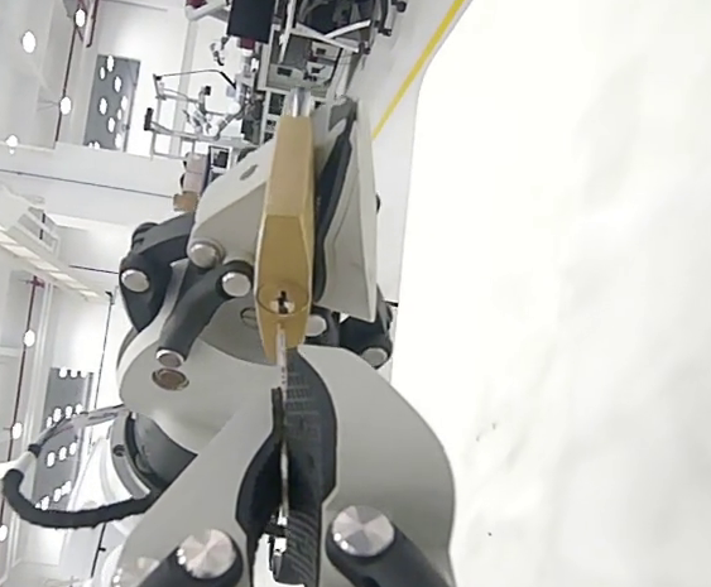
Estimate how far from the lens the spot at pixel <432, 336> is. (Unit: centimeters) Return JSON. -> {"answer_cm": 50.9}
Estimate how far from the lens the spot at pixel <690, 273> is. (Unit: centimeters) Return JSON. -> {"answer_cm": 25.0}
Estimate how far from the lens the spot at pixel <53, 397> is. (Unit: centimeters) Return JSON. -> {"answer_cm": 615.1}
Estimate how far from the lens the spot at pixel <427, 395> is. (Unit: centimeters) Return JSON. -> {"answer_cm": 49.9}
Estimate how far from the lens the spot at pixel <90, 87> is. (Unit: centimeters) Return JSON. -> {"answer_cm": 632.3}
